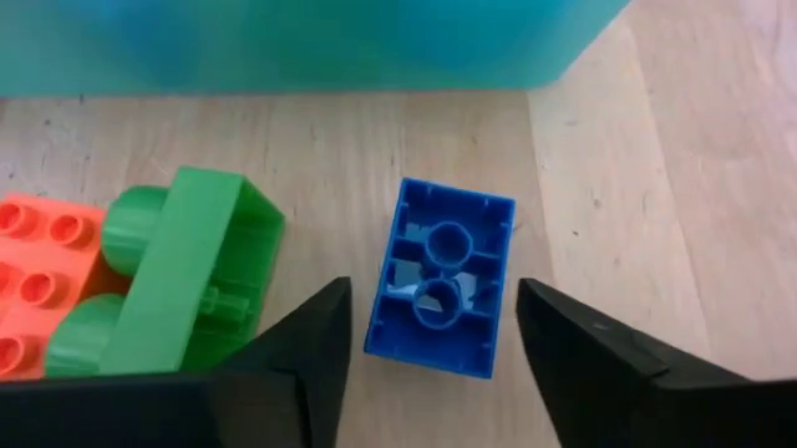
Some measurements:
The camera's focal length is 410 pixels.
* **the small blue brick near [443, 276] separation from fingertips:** 9 mm
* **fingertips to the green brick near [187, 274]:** 63 mm
